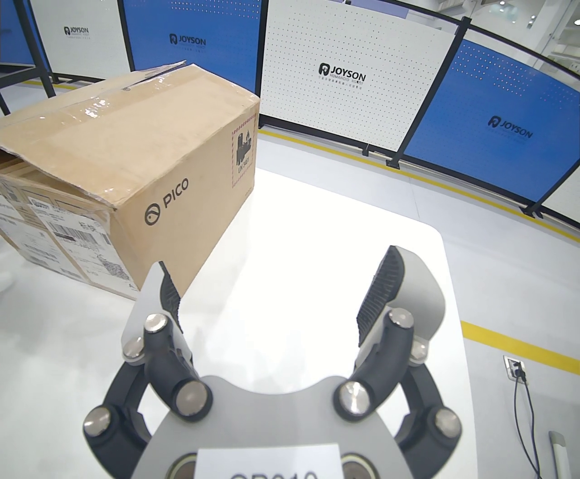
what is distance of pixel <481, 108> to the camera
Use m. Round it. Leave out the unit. 1.7
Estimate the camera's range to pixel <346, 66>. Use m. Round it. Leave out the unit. 1.8
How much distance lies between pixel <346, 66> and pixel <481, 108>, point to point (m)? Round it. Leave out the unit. 1.2
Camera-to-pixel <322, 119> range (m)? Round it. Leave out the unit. 2.2
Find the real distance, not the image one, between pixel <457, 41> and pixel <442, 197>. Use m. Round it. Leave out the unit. 1.2
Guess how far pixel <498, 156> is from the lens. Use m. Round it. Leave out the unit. 1.9
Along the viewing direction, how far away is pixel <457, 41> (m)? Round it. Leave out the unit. 1.5
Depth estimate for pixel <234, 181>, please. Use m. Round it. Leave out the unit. 0.3
